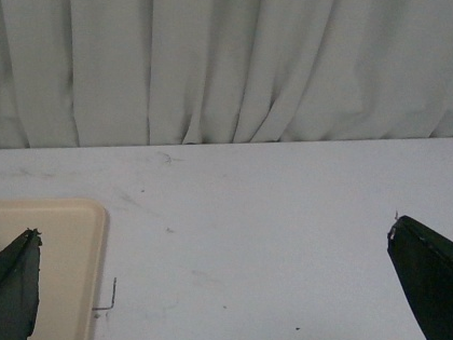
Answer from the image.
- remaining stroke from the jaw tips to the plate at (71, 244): 25.7 centimeters
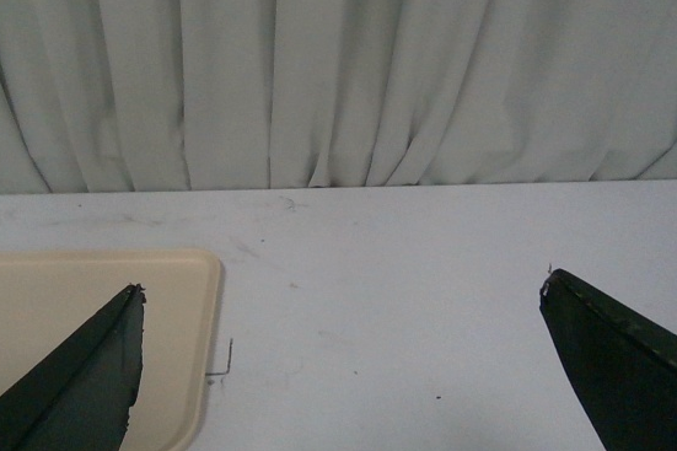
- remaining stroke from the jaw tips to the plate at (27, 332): 22.1 centimeters
